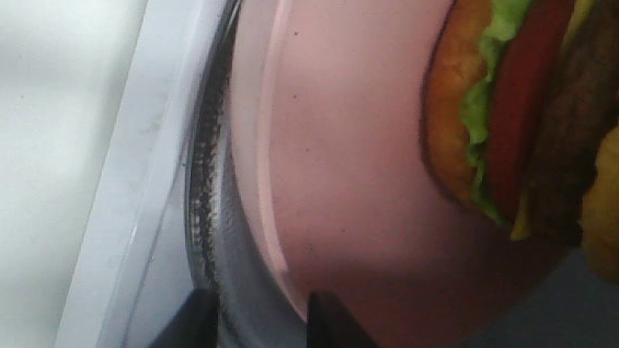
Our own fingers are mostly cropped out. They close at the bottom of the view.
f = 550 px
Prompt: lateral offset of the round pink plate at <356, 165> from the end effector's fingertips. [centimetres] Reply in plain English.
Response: The TCP must translate sideways to align with the round pink plate at <356, 165>, by 3.0 cm right.

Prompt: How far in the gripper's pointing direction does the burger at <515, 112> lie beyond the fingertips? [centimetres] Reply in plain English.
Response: Looking down the gripper's axis, the fingertips are behind the burger at <515, 112> by 4.5 cm.

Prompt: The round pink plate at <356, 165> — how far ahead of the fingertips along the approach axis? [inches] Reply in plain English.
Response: Along where the gripper points, the separation between its tips and the round pink plate at <356, 165> is 2.6 in.

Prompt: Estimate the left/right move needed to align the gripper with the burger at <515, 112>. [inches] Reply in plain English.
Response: Lining my fingers up with the burger at <515, 112> takes a sideways move of 2.7 in right.

